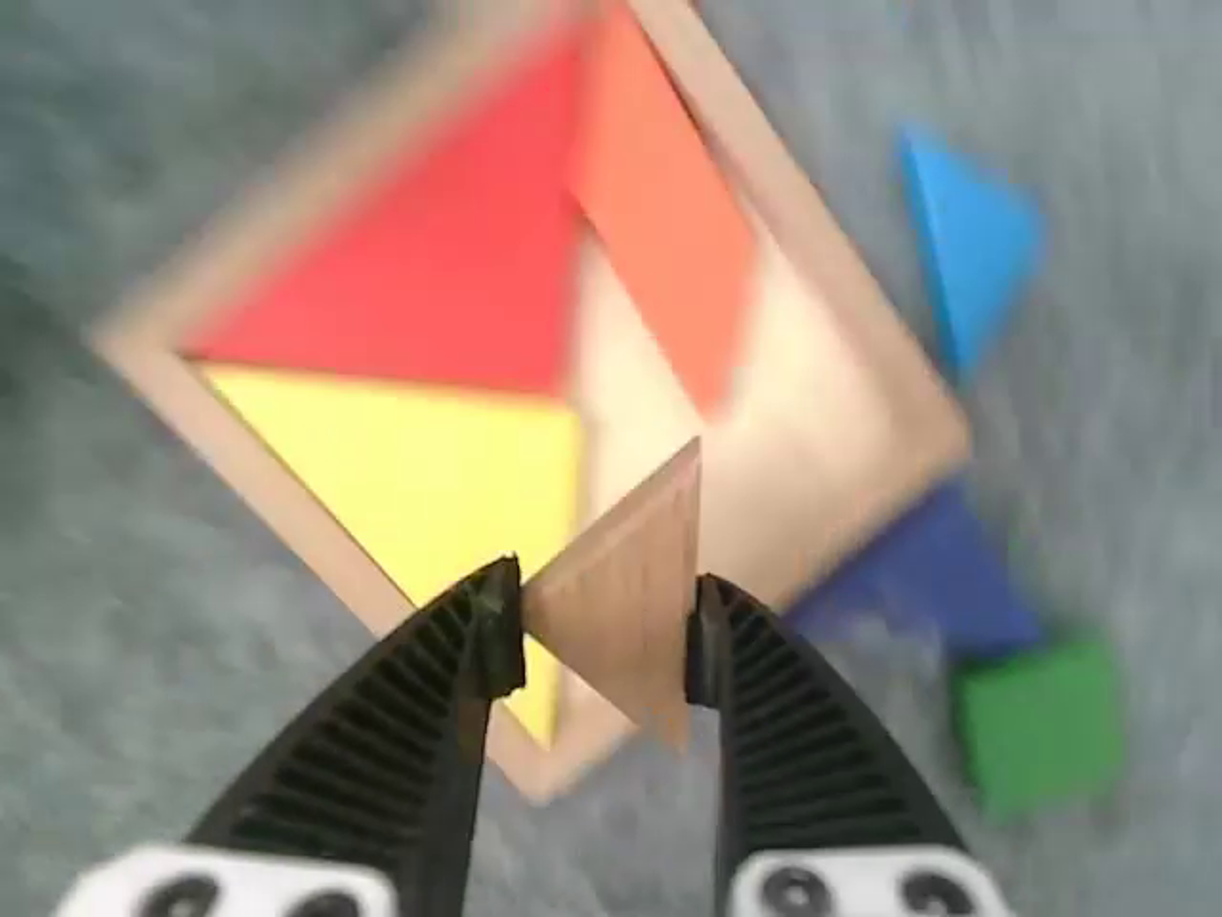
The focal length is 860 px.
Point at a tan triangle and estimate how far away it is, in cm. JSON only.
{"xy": [631, 572], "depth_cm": 12.2}
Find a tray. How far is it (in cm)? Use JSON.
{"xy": [146, 352], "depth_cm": 15.9}
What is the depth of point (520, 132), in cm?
16.4
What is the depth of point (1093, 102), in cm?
18.4
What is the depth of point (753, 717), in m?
0.10
